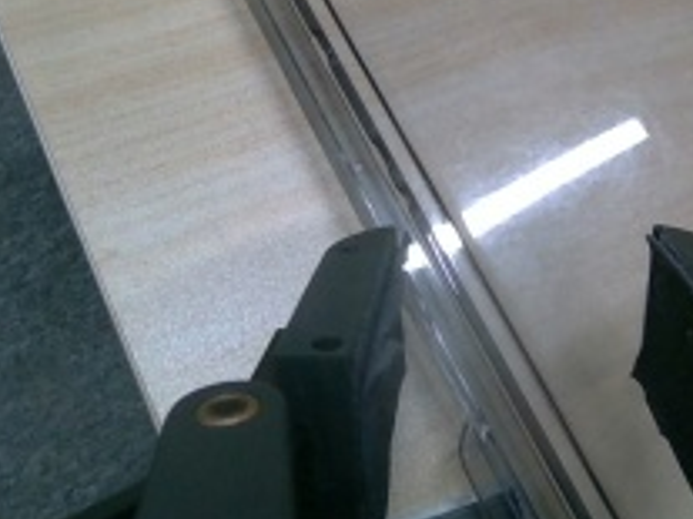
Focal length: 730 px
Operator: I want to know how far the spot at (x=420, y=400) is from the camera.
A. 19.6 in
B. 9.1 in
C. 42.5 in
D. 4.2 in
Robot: D
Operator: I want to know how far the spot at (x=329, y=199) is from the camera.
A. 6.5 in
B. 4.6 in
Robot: B
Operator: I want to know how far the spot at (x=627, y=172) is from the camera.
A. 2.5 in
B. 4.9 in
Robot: B
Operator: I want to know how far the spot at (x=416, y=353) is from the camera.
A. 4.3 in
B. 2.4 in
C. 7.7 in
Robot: A
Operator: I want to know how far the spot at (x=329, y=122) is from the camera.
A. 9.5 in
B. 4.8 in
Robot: B
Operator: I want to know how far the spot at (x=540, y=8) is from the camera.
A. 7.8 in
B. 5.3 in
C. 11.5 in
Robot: B
